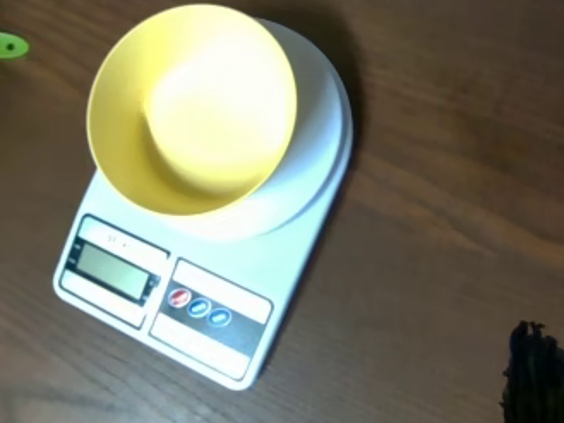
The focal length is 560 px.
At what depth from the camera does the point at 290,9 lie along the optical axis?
0.38m

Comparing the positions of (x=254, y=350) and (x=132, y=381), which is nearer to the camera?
(x=254, y=350)

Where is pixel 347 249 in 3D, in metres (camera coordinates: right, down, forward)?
(0.040, 0.024, 0.358)

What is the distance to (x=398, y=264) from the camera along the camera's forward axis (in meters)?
0.35

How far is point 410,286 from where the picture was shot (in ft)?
1.15

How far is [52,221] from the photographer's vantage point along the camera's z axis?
38.8cm

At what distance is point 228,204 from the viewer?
0.28 metres

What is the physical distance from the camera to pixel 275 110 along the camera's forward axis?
32.4cm

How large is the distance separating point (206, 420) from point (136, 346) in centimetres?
6.7

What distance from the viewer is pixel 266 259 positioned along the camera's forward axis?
0.34 m

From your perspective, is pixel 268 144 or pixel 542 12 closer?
pixel 268 144

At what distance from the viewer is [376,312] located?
35.1 cm

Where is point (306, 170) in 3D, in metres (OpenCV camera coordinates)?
(0.013, -0.024, 0.328)

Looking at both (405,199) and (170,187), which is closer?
(170,187)

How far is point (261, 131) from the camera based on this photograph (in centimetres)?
32.7

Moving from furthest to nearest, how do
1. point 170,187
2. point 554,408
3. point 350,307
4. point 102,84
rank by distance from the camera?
point 350,307, point 170,187, point 102,84, point 554,408

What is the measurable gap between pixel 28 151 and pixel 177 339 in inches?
7.25

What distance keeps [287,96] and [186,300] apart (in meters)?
0.14

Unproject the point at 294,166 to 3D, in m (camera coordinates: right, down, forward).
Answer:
(0.006, -0.026, 0.329)

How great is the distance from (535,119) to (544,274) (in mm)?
93

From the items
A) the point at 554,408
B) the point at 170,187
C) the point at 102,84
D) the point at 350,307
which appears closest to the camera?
the point at 554,408

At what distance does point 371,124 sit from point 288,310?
13.0 cm
